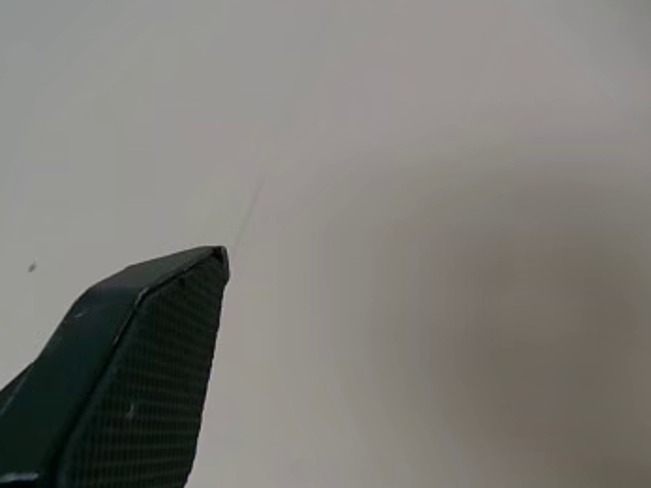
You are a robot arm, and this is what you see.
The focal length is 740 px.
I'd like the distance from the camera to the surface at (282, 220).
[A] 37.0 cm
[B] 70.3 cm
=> A
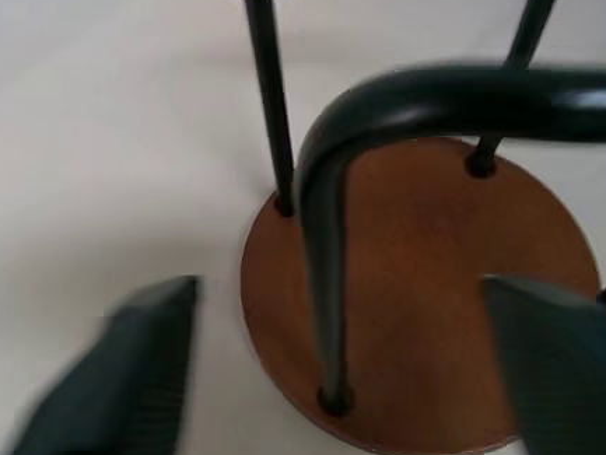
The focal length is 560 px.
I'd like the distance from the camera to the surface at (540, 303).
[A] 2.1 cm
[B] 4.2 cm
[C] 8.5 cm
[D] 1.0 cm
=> C
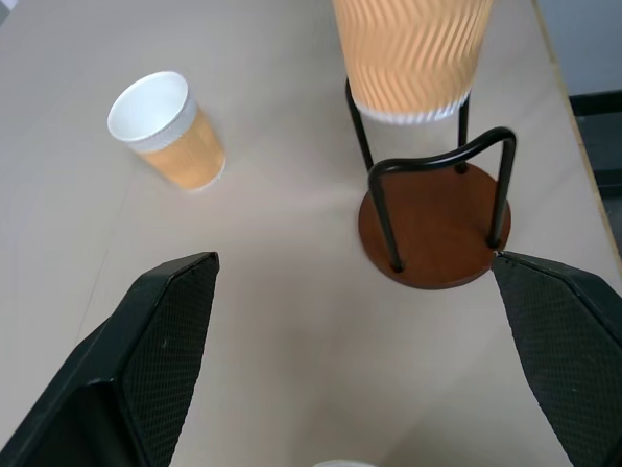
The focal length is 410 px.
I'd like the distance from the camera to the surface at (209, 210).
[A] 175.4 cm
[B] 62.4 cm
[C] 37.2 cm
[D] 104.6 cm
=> C
